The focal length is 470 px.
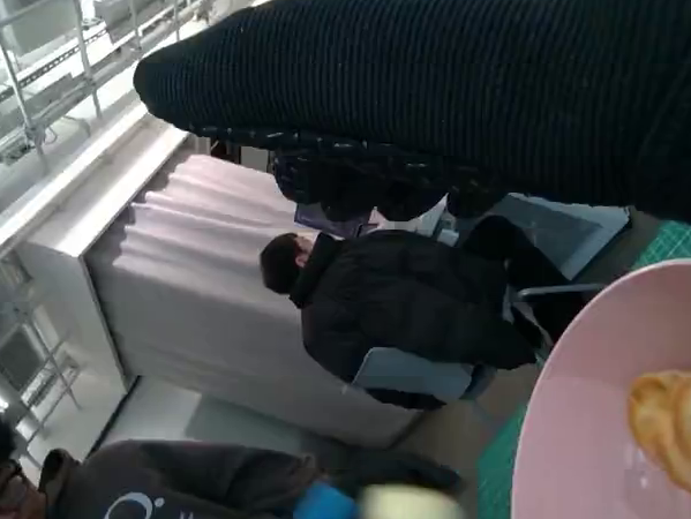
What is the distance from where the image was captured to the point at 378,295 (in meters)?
1.201

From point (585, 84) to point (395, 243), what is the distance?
48.41 inches

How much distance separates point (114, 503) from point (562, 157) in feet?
2.496

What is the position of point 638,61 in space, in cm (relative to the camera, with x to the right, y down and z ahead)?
(3.7, -2.5, 5.8)

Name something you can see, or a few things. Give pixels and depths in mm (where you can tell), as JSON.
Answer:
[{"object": "dark coat", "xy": [406, 302], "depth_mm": 1178}, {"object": "bowl", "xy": [579, 441]}, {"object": "glove", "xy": [464, 93], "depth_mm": 68}]

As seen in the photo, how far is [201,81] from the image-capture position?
0.270 ft

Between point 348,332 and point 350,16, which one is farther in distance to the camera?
point 348,332

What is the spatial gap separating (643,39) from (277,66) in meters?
0.052

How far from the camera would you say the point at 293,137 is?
8.1 cm

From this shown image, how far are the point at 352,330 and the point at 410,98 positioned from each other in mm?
1170

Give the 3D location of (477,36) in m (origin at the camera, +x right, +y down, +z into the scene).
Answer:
(0.019, -0.032, 0.066)

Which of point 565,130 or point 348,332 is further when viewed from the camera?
point 348,332

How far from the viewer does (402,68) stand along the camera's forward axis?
0.070 metres

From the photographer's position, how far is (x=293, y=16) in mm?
76

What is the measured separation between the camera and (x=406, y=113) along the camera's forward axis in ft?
0.236

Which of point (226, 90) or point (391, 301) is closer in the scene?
point (226, 90)

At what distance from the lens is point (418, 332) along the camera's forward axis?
1157 mm

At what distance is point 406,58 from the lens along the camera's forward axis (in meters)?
0.069
